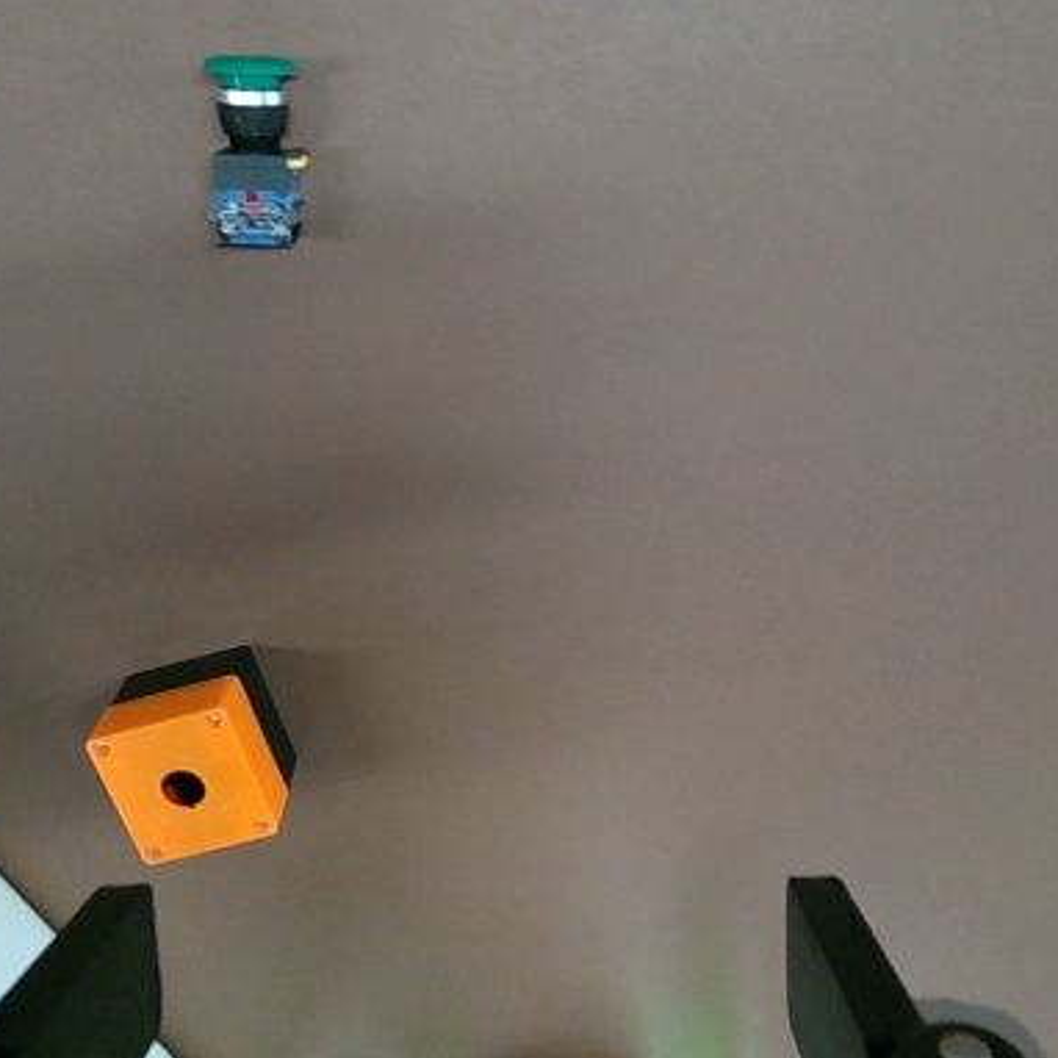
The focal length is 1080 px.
Q1. How much distance separates the camera from the green button at pixel column 256, row 153 in centimeters?
A1. 46.1 centimeters

Q2. Planning a pinch grasp on the orange box at pixel column 186, row 754: how wide is it in centimeters?
A2. 8.7 centimeters

Q3. Please compute the straight-line distance between the green button at pixel column 256, row 153 and the orange box at pixel column 186, row 754. [centimeters]
A3. 28.6 centimeters

